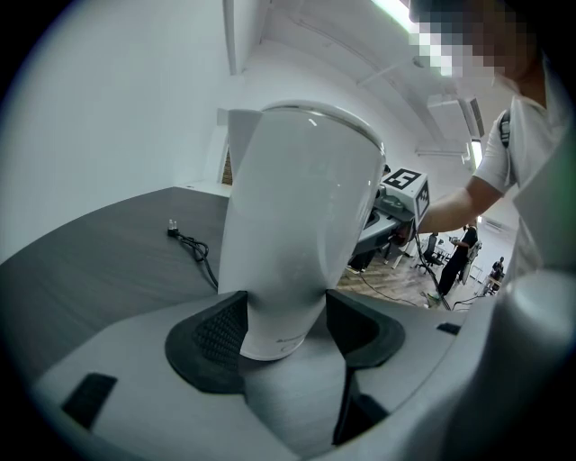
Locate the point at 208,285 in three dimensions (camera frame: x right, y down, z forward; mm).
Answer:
(-151, 113, 227)

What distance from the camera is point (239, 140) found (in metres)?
0.08

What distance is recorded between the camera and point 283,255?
81 millimetres

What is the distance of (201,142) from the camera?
1.10 meters

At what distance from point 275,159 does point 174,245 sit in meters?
0.37

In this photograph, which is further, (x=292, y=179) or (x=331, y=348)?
(x=331, y=348)

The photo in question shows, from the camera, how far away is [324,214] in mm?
76

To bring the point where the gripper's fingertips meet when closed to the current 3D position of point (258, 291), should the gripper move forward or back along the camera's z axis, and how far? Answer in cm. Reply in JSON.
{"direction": "back", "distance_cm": 1.8}

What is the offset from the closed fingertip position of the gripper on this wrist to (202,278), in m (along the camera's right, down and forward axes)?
(-0.179, 0.051, 0.127)

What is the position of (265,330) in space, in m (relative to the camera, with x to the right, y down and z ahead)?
(-0.020, 0.095, 0.105)

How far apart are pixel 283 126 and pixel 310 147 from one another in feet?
0.07

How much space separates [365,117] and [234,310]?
9.670 feet

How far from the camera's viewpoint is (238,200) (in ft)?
0.29

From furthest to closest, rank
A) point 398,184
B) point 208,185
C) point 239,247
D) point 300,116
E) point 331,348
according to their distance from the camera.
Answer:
point 208,185
point 398,184
point 331,348
point 239,247
point 300,116

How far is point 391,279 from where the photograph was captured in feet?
6.68

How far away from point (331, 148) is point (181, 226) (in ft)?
1.63

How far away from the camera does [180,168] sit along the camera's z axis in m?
0.88

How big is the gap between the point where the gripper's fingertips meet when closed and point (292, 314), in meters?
0.03

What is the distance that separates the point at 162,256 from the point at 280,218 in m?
0.34

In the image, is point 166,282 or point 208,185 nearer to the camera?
point 166,282

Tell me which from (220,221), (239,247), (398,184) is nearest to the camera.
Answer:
(239,247)

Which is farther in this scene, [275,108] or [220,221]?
[220,221]

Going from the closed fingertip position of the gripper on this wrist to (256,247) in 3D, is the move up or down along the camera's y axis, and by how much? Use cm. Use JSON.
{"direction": "up", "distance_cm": 4.1}

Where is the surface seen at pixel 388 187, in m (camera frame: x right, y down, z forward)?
(0.174, -0.068, 0.198)

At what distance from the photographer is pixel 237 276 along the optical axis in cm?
9.5

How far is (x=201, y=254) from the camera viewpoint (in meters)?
0.28

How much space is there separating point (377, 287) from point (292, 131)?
7.643 feet
